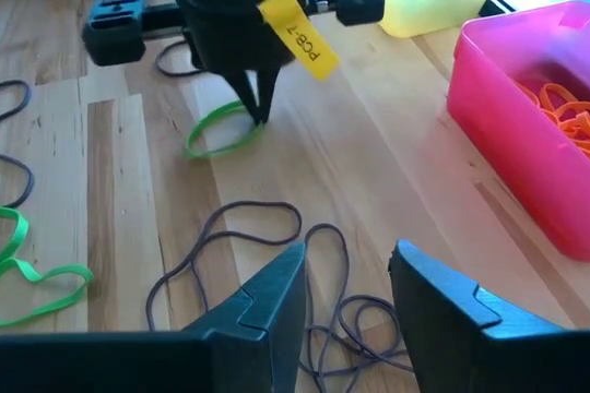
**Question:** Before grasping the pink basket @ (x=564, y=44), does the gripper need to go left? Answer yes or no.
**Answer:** No

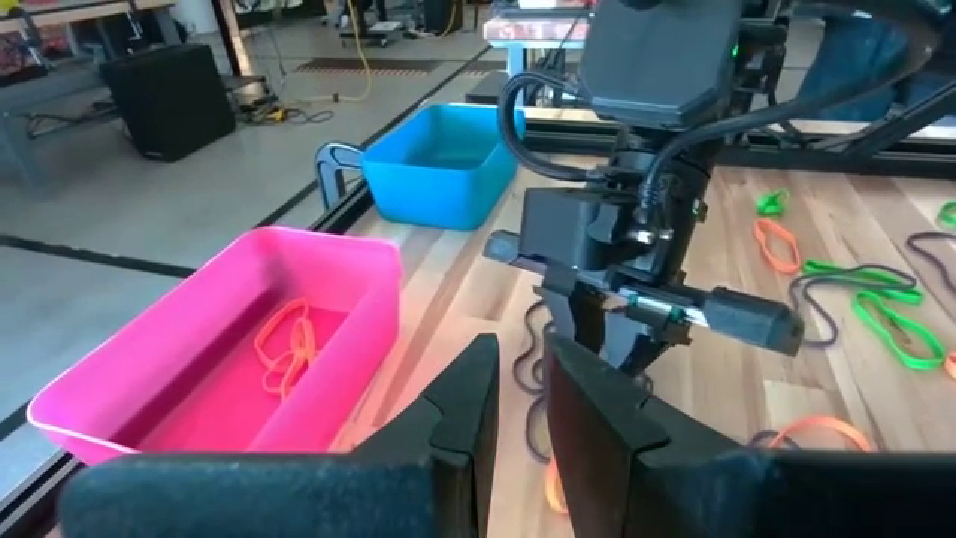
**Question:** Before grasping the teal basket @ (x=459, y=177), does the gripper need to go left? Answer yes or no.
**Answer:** Yes

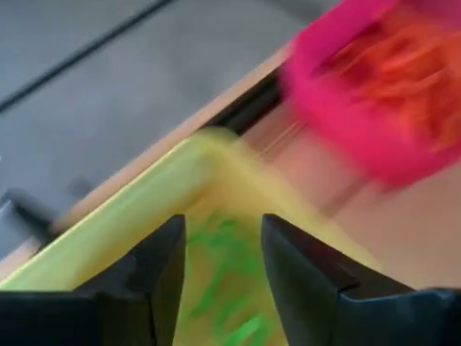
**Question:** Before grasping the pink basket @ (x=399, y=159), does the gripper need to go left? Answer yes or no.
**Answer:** No

